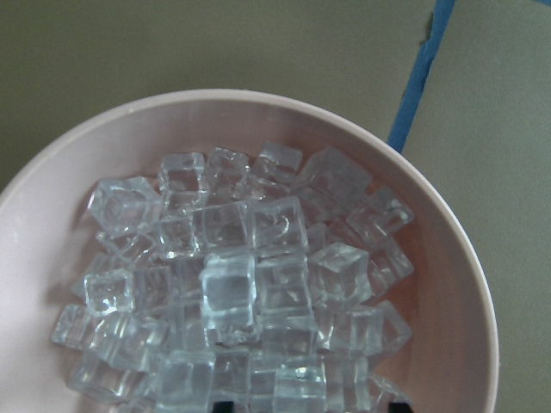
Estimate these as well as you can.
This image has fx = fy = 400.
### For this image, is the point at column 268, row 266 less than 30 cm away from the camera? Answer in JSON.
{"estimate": true}

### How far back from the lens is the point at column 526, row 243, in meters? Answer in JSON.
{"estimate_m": 0.236}

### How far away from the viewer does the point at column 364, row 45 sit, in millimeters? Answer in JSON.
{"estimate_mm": 229}

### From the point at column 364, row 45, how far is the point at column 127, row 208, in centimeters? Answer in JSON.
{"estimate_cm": 15.8}

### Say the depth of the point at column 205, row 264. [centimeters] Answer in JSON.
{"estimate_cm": 18.1}

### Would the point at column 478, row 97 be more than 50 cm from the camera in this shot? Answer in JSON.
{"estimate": false}

